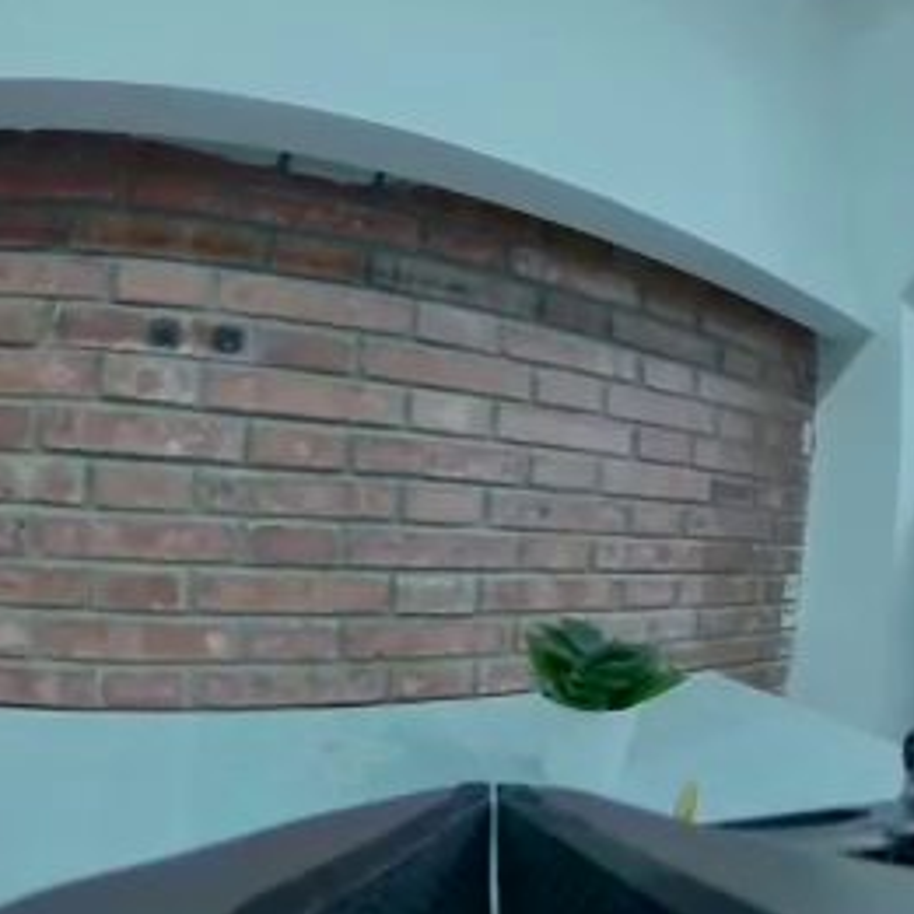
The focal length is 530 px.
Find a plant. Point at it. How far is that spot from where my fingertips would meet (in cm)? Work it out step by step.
Where the fingertips would meet: pixel (534, 768), depth ≈ 11.0 cm
Plant: pixel (600, 670), depth ≈ 48.3 cm
Ahead = object depth - fingertip depth = 48.3 - 11.0 = 37.3 cm
Right of the fingertips ≈ 8.8 cm
Down from the fingertips ≈ 8.3 cm
Total distance = √(ahead² + right² + down²) = √(37.3² + 8.8² + 8.3²) = 39.2 cm
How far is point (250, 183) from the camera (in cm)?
54.0
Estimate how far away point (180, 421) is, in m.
0.54
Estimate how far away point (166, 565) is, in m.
0.54
